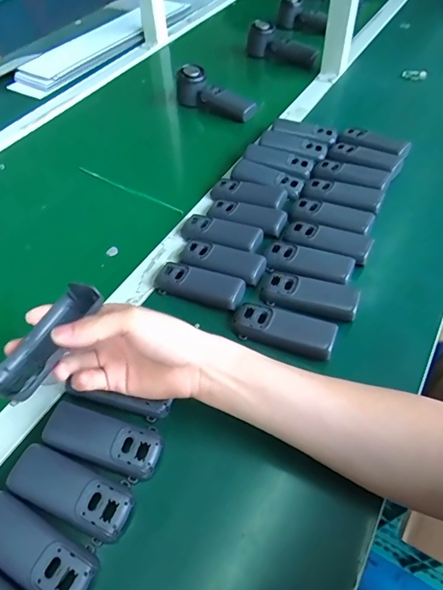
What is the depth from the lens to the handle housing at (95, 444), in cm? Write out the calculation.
Edges: (48, 419), (158, 460)
Real span across the view: about 10.6 cm
Span in the image = sqrt((158 - 48)^2 + (460 - 419)^2) = 117 px
Focal length: about 410 px
Depth = focal length * real span / span in the image = 410 * 10.6 / 117 = 37.1 cm
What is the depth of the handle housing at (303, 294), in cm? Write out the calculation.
Edges: (260, 287), (357, 306)
Real span across the view: about 11.1 cm
Span in the image = sqrt((357 - 260)^2 + (306 - 287)^2) = 99 px
Depth = focal length * real span / span in the image = 410 * 11.1 / 99 = 46.0 cm
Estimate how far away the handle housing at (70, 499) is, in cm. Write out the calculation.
Edges: (15, 462), (127, 521)
Real span across the view: about 10.7 cm
Span in the image = sqrt((127 - 15)^2 + (521 - 462)^2) = 127 px
Depth = focal length * real span / span in the image = 410 * 10.7 / 127 = 34.5 cm
